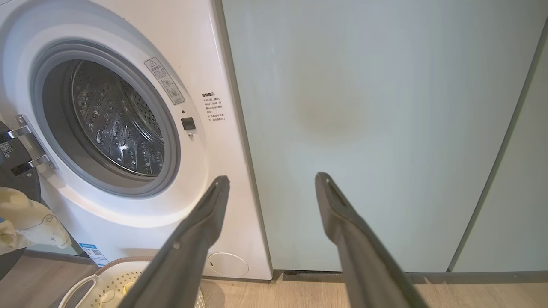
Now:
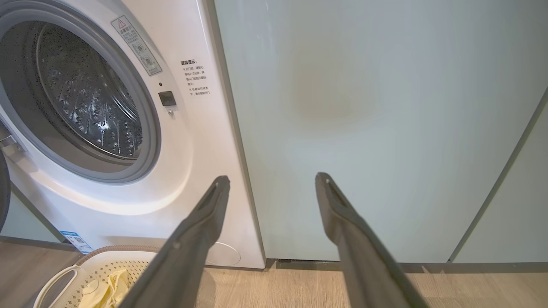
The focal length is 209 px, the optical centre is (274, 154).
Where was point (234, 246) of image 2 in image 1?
[243, 257]
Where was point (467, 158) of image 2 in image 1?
[452, 171]
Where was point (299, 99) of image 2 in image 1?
[300, 123]
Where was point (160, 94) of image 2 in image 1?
[182, 119]
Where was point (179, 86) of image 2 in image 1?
[199, 113]
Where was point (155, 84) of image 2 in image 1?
[178, 111]
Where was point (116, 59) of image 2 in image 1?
[146, 91]
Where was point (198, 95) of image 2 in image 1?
[215, 120]
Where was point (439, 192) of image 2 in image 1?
[430, 203]
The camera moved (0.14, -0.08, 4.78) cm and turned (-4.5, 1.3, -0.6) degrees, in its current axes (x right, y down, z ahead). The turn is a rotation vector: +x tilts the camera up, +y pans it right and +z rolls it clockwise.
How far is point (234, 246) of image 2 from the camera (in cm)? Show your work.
Same point in image 1: (243, 257)
Lens distortion: small
Without the rotation = (243, 257) rotated by (4.5, -1.3, 0.6) degrees = (238, 237)
Disparity in y = 237 − 246 = -9 px, too small to triangulate
Depth by eye ≈ 49.8 cm
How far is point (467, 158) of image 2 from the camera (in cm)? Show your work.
Same point in image 1: (452, 171)
Lens distortion: too large to triangulate
Depth by eye ≈ 30.6 cm
